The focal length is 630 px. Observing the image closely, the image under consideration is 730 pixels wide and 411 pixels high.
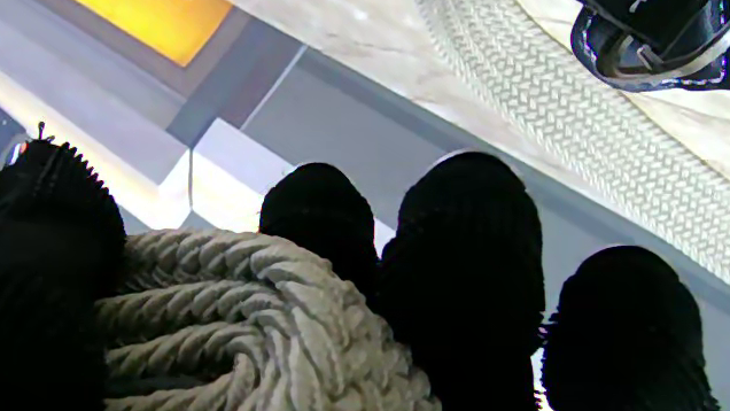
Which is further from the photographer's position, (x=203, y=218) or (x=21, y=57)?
(x=21, y=57)

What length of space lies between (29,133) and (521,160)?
0.391 m

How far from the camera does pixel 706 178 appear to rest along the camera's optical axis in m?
0.276

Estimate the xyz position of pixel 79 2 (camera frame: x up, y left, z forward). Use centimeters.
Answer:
(17.5, 24.8, 53.6)

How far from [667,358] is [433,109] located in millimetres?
367

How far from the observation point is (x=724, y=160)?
0.861ft

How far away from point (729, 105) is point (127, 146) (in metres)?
0.405

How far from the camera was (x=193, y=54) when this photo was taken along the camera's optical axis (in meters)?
0.506

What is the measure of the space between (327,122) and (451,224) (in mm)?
392

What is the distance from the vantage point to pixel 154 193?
1.547ft

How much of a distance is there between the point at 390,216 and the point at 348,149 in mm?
60

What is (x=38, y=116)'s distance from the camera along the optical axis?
509 millimetres

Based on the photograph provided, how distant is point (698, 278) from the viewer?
0.405 m

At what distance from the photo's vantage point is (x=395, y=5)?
31.5cm

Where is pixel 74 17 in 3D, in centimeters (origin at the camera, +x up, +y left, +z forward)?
(16.2, 25.3, 53.3)

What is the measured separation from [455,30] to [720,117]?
96 millimetres

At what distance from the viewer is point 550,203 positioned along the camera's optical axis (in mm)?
430

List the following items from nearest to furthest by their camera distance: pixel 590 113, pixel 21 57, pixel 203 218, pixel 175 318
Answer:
1. pixel 175 318
2. pixel 590 113
3. pixel 203 218
4. pixel 21 57

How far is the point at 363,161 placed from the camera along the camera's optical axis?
0.458 metres

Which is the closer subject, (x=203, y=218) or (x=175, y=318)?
(x=175, y=318)

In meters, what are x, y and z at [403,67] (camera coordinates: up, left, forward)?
(0.083, -0.021, 0.401)

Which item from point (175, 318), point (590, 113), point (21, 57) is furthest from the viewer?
point (21, 57)
